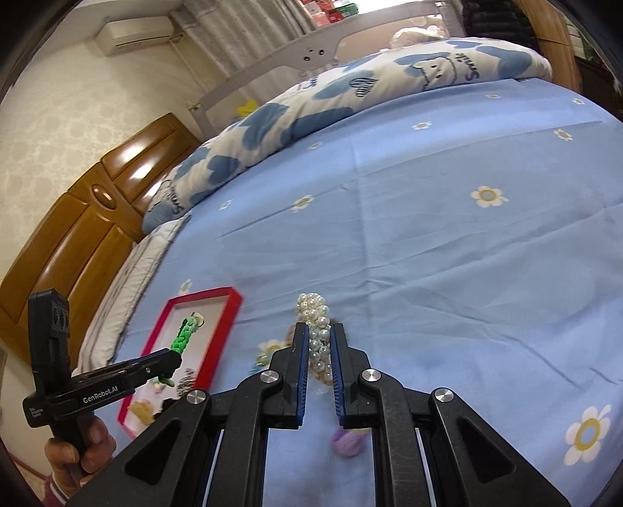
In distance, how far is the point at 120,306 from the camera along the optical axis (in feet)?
1.80

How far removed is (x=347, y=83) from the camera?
24.73 inches

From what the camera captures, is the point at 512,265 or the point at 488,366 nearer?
the point at 488,366

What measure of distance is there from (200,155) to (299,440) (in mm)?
1088

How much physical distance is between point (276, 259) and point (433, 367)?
0.28 meters

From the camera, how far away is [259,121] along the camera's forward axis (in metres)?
0.75

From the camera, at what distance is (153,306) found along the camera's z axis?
1.693ft

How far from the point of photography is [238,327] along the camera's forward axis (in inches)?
12.62

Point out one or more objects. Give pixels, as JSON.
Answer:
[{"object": "band", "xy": [185, 331]}, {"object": "pearl bracelet", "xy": [317, 323]}]

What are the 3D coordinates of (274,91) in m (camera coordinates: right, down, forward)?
(-0.275, -1.135, 1.224)

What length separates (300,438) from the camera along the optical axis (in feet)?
0.58

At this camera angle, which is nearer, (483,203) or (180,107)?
(483,203)

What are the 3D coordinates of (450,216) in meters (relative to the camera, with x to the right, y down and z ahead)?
(0.166, -0.064, 0.262)

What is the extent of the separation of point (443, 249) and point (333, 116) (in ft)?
2.13

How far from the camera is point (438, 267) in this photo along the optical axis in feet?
0.75

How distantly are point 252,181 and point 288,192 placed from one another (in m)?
0.25

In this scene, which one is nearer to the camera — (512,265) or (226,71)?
(512,265)

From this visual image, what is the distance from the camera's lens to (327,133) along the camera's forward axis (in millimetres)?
692
